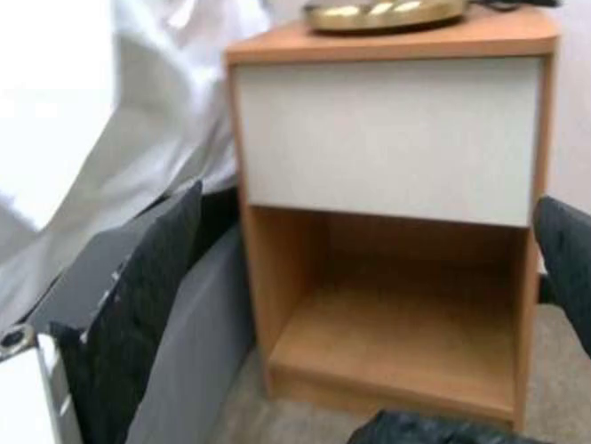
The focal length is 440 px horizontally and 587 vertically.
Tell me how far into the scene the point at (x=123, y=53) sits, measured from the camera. Approx. 14.6 in.
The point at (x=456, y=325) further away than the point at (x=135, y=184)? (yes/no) Yes.
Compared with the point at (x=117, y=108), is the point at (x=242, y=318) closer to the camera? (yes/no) No.
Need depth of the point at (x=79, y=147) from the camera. Approx. 12.5 in.
